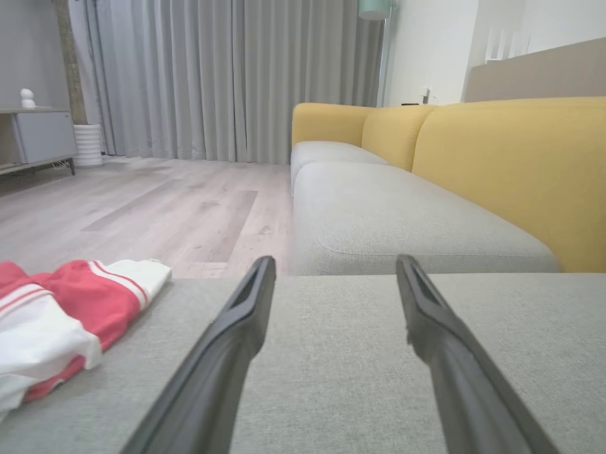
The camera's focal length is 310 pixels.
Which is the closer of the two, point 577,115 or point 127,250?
Point 577,115.
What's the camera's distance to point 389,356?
0.25m.
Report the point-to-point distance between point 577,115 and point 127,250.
1.56m.
